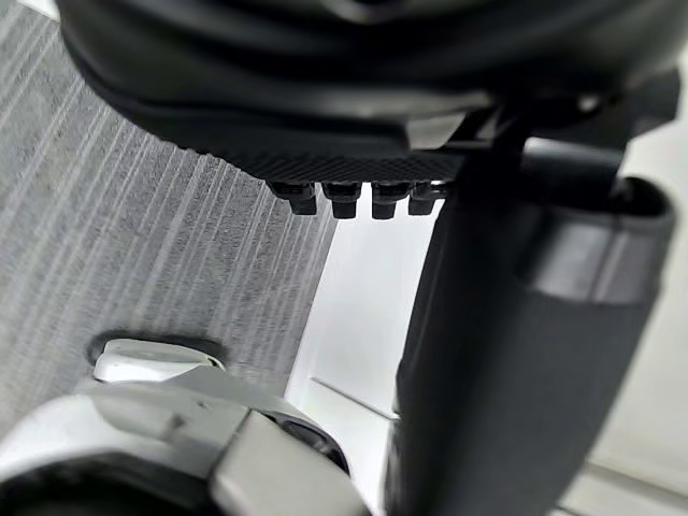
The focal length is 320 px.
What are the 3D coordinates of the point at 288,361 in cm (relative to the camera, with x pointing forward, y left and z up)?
(63.6, 13.9, -17.3)

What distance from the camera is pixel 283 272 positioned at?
645 mm

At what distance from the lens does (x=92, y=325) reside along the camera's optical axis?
50.0 cm

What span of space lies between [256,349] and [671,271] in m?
0.586

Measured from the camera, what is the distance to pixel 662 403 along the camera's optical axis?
0.157 m

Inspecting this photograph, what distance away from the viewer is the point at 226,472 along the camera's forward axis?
0.070 metres

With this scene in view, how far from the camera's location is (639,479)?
15.4 cm

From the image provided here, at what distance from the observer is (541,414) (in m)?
0.051

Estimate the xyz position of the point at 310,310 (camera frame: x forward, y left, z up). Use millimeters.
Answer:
(664, 101, -74)

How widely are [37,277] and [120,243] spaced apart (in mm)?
118

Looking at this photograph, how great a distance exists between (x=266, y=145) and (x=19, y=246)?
626mm

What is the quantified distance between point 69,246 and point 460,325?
2.100 ft

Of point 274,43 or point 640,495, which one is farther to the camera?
point 640,495

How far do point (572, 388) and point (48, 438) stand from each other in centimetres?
11.3

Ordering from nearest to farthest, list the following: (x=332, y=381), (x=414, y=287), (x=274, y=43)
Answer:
(x=274, y=43)
(x=414, y=287)
(x=332, y=381)

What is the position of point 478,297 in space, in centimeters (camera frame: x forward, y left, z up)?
(5.0, -1.9, -0.4)

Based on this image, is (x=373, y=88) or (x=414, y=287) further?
(x=414, y=287)

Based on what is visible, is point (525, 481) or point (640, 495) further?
point (640, 495)

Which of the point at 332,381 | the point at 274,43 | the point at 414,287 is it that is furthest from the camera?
the point at 332,381

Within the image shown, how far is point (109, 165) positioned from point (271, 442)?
24.41 inches

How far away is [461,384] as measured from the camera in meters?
0.053

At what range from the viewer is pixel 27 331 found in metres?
0.463

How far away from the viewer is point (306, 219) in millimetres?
678
